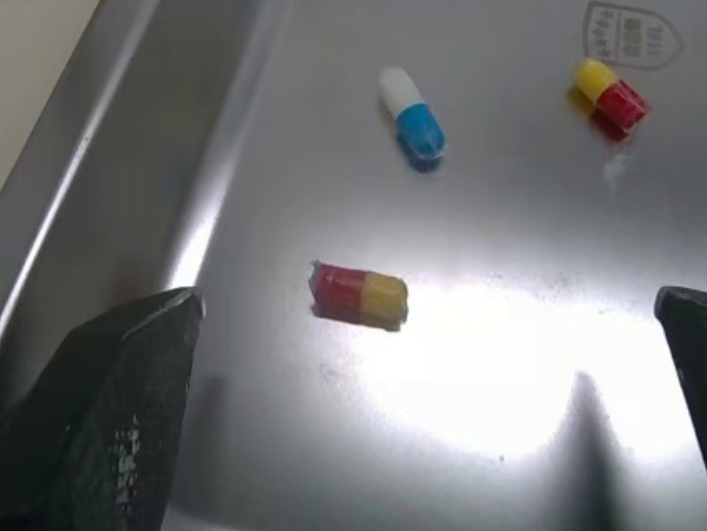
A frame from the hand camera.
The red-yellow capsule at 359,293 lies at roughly 12.8 centimeters from the camera.
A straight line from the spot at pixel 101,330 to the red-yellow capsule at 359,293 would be 5.9 centimeters long.
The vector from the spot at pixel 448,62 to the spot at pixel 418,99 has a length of 1.7 centimeters.
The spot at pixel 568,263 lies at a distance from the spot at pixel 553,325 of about 1.4 centimeters.
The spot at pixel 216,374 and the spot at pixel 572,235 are 7.5 centimeters apart.
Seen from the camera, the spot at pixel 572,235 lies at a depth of 13.3 centimeters.
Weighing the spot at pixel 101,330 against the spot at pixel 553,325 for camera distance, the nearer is the spot at pixel 101,330.
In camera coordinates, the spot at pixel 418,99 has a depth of 14.5 centimeters.
